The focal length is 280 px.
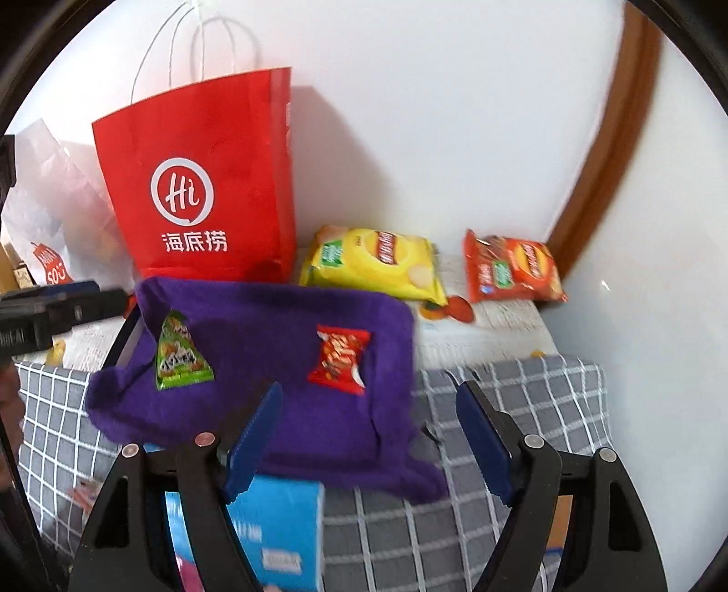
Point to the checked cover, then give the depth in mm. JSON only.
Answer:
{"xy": [523, 401], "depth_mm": 282}

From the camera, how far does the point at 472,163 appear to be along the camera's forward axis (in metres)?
0.35

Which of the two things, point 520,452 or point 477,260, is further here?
point 477,260

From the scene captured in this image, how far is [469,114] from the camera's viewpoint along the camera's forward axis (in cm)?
28.8

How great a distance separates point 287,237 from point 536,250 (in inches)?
15.44

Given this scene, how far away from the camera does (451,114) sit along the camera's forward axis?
0.951 ft

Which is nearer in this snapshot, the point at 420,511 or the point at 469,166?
the point at 420,511

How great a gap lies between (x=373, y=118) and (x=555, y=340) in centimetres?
52.0

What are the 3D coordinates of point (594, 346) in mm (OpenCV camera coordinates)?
(399, 65, 379)

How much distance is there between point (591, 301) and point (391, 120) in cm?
44.3

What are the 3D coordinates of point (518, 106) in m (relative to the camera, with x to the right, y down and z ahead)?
(0.206, -0.282, 0.271)

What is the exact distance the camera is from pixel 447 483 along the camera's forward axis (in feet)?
0.70

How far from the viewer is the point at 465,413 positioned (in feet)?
0.32

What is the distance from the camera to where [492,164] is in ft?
1.14

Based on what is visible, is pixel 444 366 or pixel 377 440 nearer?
pixel 377 440

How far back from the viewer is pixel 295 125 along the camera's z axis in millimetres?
290

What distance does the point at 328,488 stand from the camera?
0.21 m

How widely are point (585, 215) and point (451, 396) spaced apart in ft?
1.31
